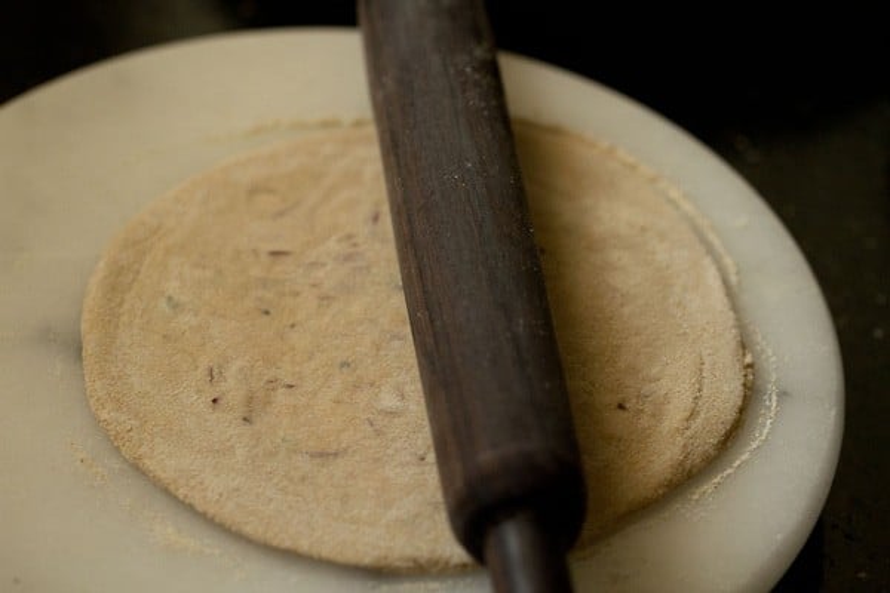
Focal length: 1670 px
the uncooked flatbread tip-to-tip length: 178 mm
